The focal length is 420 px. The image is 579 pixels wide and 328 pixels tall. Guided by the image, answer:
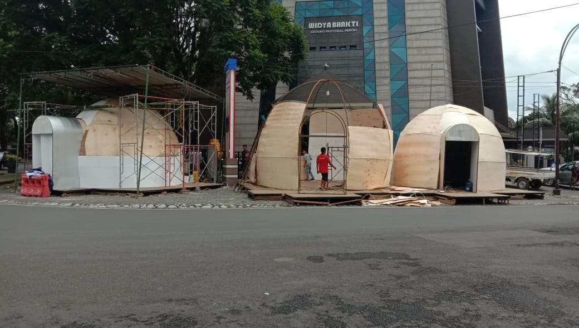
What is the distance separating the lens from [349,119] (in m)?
20.9

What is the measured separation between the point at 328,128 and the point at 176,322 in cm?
1896

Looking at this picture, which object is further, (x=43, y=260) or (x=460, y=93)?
(x=460, y=93)

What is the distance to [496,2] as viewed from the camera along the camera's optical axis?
4262cm

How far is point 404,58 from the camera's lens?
3366 cm

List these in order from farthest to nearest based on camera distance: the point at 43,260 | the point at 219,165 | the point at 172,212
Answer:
1. the point at 219,165
2. the point at 172,212
3. the point at 43,260

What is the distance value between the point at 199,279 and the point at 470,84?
34885 millimetres

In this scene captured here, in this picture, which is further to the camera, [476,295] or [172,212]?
[172,212]

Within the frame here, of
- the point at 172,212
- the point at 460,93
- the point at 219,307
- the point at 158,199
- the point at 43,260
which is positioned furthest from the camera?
the point at 460,93

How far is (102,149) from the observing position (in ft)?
55.6

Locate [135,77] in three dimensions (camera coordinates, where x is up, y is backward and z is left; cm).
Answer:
(346, -1675, 619)

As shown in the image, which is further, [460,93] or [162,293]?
[460,93]

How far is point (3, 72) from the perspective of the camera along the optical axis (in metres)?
20.7

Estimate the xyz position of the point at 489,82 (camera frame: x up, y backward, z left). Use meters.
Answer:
(8.09, -41.59, -19.93)

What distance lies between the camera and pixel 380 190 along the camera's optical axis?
53.4 ft

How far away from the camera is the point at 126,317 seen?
3875 mm

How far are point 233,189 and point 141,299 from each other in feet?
47.4

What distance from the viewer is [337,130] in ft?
72.2

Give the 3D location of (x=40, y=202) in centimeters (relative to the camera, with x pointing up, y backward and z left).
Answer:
(-130, -1397, 835)

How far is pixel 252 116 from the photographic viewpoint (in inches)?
1348

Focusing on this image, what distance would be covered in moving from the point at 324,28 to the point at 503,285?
102 ft

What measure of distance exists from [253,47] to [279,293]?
701 inches

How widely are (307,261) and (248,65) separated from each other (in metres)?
16.6
